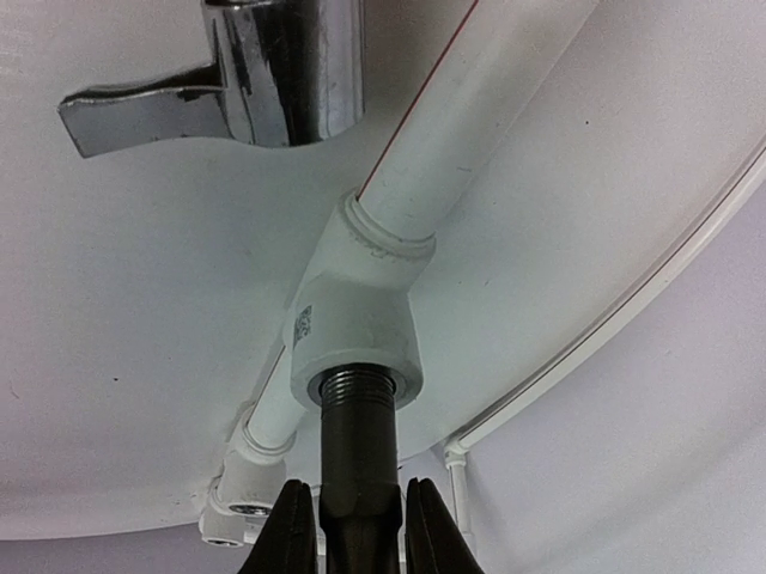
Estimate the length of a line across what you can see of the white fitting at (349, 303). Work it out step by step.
Actual size ≈ 3.4 cm
Edge pixels: (298, 299), (410, 308)
Size in the image = √((410 - 298)² + (308 - 299)²) = 112 px
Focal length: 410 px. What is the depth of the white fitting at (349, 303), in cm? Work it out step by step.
Distance = focal length × actual size / size in the image = 410 × 3.4 / 112 = 12.4 cm
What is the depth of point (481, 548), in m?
0.596
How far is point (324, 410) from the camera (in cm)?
10.2
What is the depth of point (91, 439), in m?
0.181
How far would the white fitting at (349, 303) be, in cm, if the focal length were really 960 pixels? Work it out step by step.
Distance = focal length × actual size / size in the image = 960 × 3.4 / 112 = 29.1 cm
